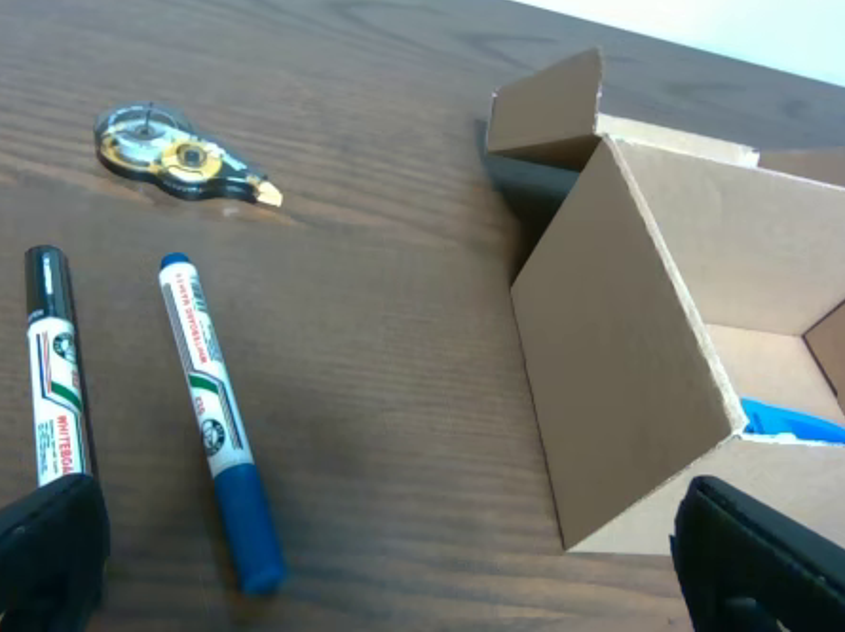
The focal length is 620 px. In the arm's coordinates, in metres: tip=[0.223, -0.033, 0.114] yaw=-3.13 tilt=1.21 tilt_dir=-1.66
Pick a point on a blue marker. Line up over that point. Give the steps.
Blue marker: pixel (226, 448)
Where the gripper would land: below the image
Offset right in the image ≈ -0.025 m
Offset up in the image ≈ 0.063 m
Image right, in the arm's axes = (cos(yaw), sin(yaw)) = (cos(-3.13), sin(-3.13)) = (-1.000, -0.012)
Image up, in the arm's axes = (-sin(yaw), cos(yaw)) = (0.012, -1.000)
Move = offset right * image right + offset up * image up = -0.025 * (-1.000, -0.012) + 0.063 * (0.012, -1.000) = (0.026, -0.063) m
Target = tip + move = (0.223, -0.033) + (0.026, -0.063) = (0.249, -0.096) m
Length of the move = sqrt(0.026^2 + (-0.063)^2) = 0.068 m
Lined up to begin with (within 0.02 m)? 0.068 >= 0.02, so no
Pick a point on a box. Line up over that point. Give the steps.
Box: pixel (730, 279)
Where the gripper would land: below the image
Offset right in the image ≈ 0.213 m
Offset up in the image ≈ 0.187 m
Image right, in the arm's axes = (cos(yaw), sin(yaw)) = (cos(-3.13), sin(-3.13)) = (-1.000, -0.012)
Image up, in the arm's axes = (-sin(yaw), cos(yaw)) = (0.012, -1.000)
Move = offset right * image right + offset up * image up = 0.213 * (-1.000, -0.012) + 0.187 * (0.012, -1.000) = (-0.211, -0.190) m
Target = tip + move = (0.223, -0.033) + (-0.211, -0.190) = (0.012, -0.223) m
Length of the move = sqrt((-0.211)^2 + (-0.190)^2) = 0.284 m
Lined up to begin with (within 0.02 m)? 0.284 >= 0.02, so no
